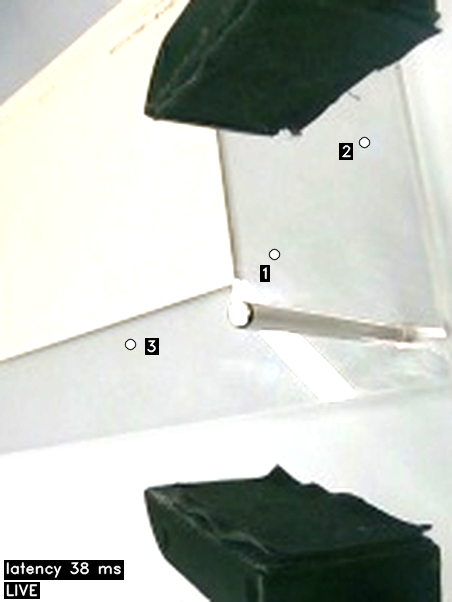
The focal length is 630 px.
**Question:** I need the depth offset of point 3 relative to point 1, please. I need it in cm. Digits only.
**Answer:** 4.7

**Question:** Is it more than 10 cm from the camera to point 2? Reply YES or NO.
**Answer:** YES

